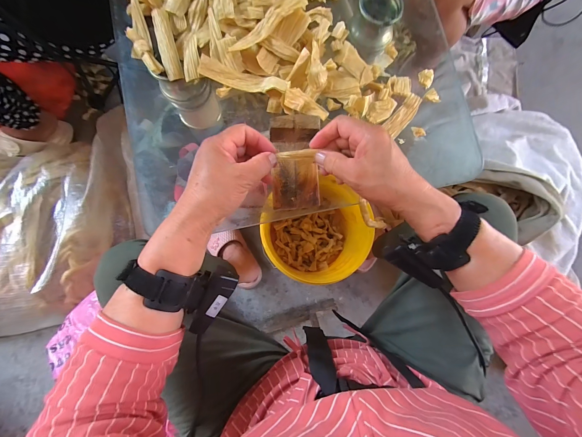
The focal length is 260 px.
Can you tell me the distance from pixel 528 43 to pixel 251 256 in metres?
1.220

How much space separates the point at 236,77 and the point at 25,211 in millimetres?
633

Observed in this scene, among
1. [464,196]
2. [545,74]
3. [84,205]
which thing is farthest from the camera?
[545,74]

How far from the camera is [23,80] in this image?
0.667 m

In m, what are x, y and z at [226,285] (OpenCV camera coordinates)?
(-0.069, 0.072, 0.276)

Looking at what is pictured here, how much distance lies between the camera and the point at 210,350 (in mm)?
333

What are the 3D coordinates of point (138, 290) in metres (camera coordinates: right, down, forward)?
(-0.139, 0.065, 0.235)

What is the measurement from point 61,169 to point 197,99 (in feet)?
1.629

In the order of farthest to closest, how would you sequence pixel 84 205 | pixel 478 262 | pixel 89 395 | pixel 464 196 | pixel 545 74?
pixel 545 74
pixel 84 205
pixel 464 196
pixel 478 262
pixel 89 395

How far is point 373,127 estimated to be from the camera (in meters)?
0.247

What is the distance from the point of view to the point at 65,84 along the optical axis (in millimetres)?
762

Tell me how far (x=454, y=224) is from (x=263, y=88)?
28.8 centimetres

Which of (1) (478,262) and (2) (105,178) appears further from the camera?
(2) (105,178)

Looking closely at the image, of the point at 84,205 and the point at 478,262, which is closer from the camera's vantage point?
the point at 478,262

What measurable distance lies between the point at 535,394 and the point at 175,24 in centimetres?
60.2

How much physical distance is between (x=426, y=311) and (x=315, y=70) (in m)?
0.369

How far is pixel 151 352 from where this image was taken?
0.233 meters

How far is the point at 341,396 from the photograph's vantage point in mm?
248

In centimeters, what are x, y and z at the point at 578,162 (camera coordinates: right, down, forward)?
(75.6, -14.7, 67.9)

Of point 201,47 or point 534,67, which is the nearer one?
point 201,47

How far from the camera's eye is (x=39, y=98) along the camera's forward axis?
0.716 m

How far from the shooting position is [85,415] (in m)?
0.203

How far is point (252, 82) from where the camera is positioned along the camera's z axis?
1.176ft
